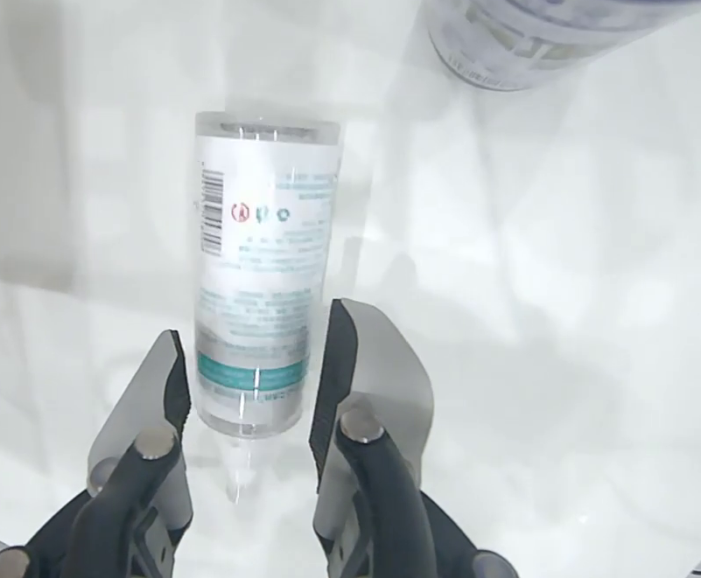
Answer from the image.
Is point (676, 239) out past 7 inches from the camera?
No.
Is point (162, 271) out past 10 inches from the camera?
No.
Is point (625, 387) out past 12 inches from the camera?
No.
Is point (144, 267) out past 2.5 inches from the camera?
Yes.
